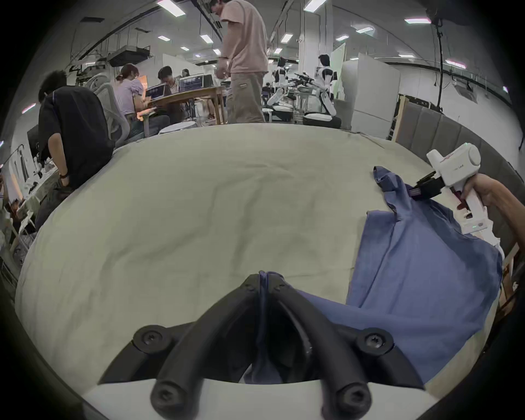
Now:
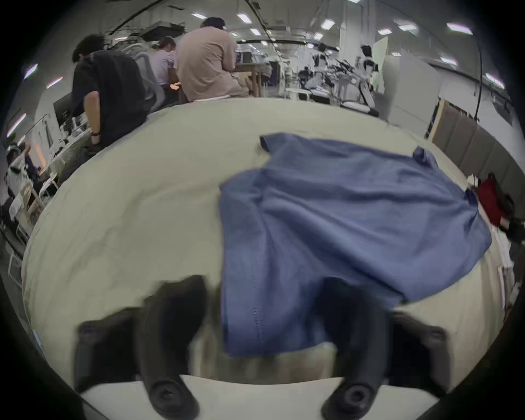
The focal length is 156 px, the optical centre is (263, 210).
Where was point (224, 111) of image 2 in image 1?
[184, 146]
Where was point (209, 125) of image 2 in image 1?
[170, 165]
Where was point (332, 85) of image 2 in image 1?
[294, 98]
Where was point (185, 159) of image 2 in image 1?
[147, 213]
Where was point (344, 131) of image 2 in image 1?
[303, 154]
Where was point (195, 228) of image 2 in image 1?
[164, 293]
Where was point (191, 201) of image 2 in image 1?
[157, 264]
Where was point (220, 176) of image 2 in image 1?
[180, 233]
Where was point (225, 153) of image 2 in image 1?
[184, 203]
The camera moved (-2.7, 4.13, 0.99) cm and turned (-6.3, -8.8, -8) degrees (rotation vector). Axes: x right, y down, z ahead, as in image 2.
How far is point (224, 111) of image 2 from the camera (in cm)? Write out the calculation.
Match in image 1: (184, 146)
Lens distortion: too large to triangulate
Depth ~ 47.2 cm
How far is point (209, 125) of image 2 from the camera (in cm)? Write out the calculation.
Match in image 1: (170, 165)
Lens distortion: too large to triangulate
Depth ~ 36.7 cm
